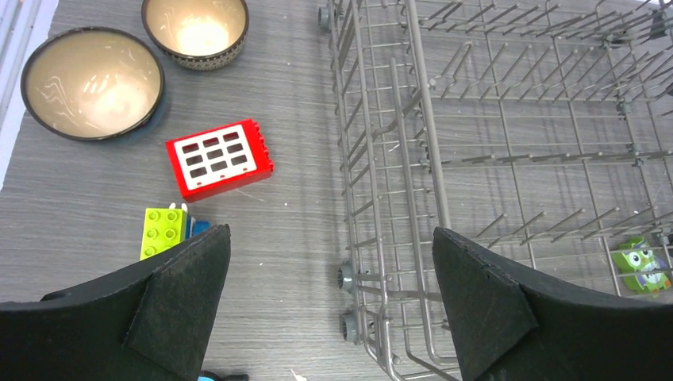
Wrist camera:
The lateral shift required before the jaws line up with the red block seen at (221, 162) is one hundred twenty millimetres to the left.
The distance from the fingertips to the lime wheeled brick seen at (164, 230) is two hundred eighteen millimetres.
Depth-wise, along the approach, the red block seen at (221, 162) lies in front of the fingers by one hundred seventy-seven millimetres.
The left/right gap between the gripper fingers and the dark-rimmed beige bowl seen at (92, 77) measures two hundred fifty-two millimetres to the left.
